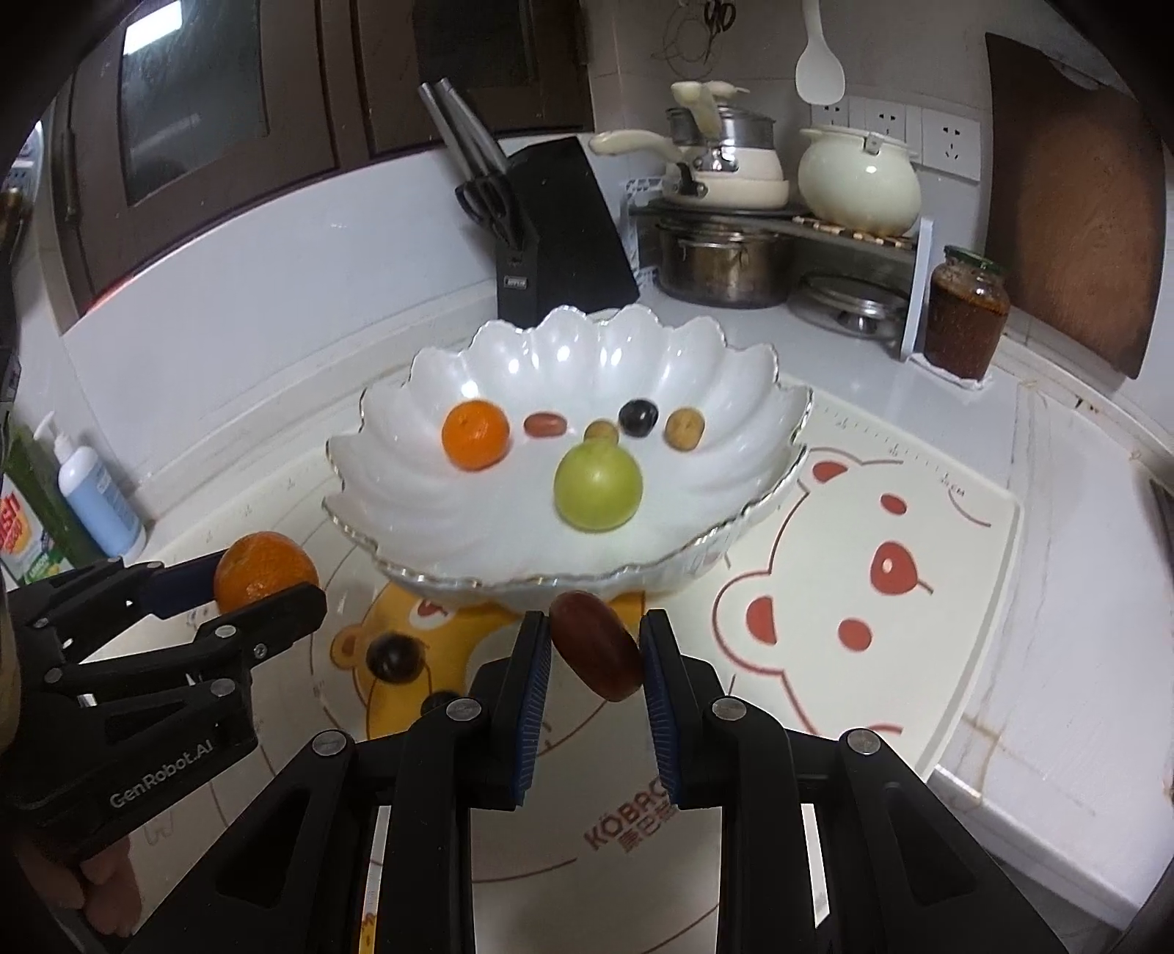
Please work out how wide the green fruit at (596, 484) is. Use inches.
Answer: Around 2.0 in.
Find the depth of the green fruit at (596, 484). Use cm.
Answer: Around 23.1 cm.
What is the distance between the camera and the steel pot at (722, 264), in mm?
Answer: Around 492 mm.
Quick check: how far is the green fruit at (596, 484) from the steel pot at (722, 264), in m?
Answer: Around 0.421 m.
